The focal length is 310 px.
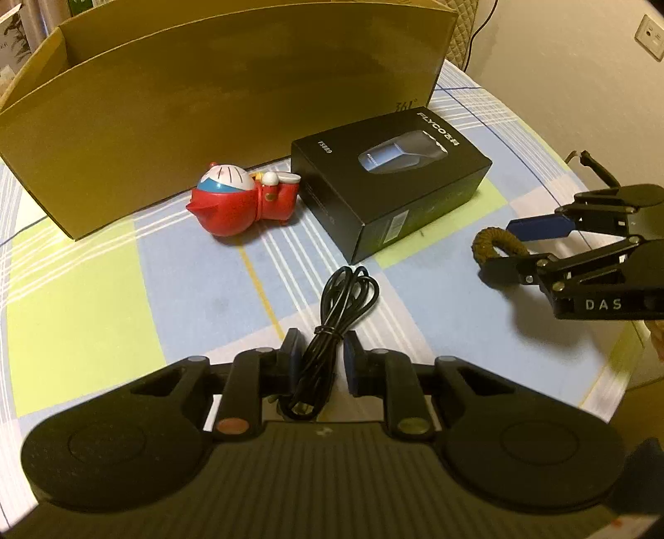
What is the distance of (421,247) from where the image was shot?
20.8 cm

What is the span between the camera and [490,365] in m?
0.17

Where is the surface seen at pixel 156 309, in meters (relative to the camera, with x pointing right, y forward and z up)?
(-0.104, 0.171, -0.029)

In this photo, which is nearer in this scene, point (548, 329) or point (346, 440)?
point (346, 440)

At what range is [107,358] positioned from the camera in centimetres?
15.2

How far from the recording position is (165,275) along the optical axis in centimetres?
18.3

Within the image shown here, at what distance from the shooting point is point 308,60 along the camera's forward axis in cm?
16.3

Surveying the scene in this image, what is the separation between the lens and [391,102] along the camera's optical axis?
0.747 ft

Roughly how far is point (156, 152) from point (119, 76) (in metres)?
0.06

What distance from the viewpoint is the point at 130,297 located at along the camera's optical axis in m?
0.17

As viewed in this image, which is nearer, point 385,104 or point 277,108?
point 277,108

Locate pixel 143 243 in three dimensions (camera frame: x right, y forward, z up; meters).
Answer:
(-0.127, 0.192, 0.014)

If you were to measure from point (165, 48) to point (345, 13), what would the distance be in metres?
0.10

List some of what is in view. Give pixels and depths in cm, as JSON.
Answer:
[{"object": "counter", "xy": [83, 324], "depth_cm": 15.9}]

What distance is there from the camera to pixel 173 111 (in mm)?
151

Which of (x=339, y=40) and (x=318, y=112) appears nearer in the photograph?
(x=339, y=40)

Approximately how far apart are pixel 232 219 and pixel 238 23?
0.373 ft

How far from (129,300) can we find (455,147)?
248mm
